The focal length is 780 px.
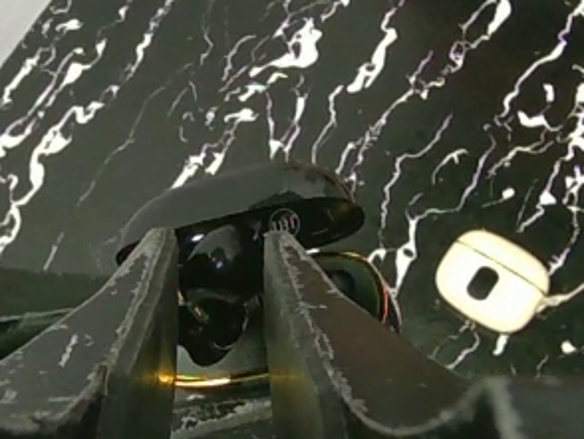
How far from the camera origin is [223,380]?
0.160 m

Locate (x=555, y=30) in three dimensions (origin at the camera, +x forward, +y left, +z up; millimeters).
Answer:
(481, -160, 116)

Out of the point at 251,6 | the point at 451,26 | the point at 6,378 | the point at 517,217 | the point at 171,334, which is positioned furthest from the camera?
the point at 251,6

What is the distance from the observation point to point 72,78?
592mm

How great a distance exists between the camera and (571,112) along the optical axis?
461 millimetres

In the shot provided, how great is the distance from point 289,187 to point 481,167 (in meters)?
0.330

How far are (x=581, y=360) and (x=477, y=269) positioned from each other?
0.219 feet

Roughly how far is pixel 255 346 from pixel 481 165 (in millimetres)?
336

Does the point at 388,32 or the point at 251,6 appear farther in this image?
the point at 251,6

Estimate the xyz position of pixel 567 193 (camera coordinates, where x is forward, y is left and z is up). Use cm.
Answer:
(44.5, -15.1, 1.5)

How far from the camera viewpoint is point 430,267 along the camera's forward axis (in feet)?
1.491

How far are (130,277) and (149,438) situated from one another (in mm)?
23

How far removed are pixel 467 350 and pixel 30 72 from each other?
0.399m

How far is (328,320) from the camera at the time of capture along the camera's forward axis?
100 millimetres

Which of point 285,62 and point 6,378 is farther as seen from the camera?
point 285,62

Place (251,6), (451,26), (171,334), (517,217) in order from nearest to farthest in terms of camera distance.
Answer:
1. (171,334)
2. (517,217)
3. (451,26)
4. (251,6)

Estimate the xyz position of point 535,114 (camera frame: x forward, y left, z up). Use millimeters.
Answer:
(466, -142, 63)

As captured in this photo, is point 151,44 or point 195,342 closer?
point 195,342

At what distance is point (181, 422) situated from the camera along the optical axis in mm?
168

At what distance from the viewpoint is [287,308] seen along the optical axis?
0.112m

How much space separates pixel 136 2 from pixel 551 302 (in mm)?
377

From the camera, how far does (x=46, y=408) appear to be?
2.82 inches

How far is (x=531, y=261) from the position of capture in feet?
1.379
